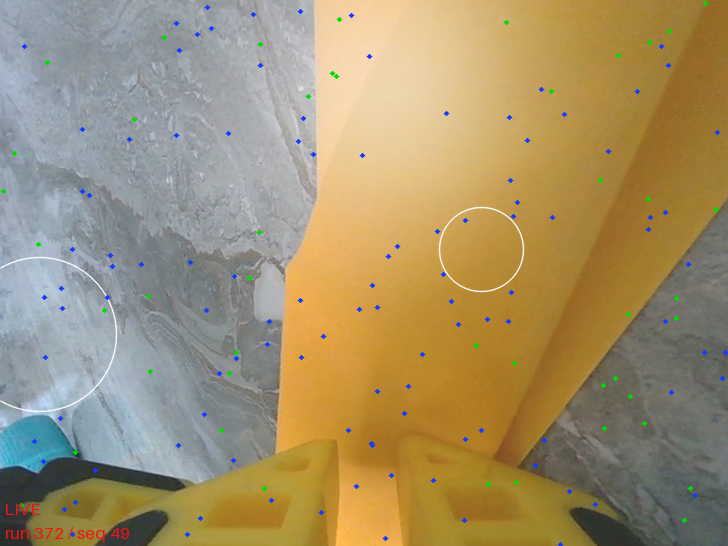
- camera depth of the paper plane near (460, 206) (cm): 7.3
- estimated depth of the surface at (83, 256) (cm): 25.1
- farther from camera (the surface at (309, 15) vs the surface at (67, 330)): surface at (67, 330)
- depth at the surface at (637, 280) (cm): 6.2
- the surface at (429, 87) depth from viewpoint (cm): 7.3
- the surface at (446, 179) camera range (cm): 7.4
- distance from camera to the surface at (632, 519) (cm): 6.9
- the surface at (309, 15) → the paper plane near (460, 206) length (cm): 5.8
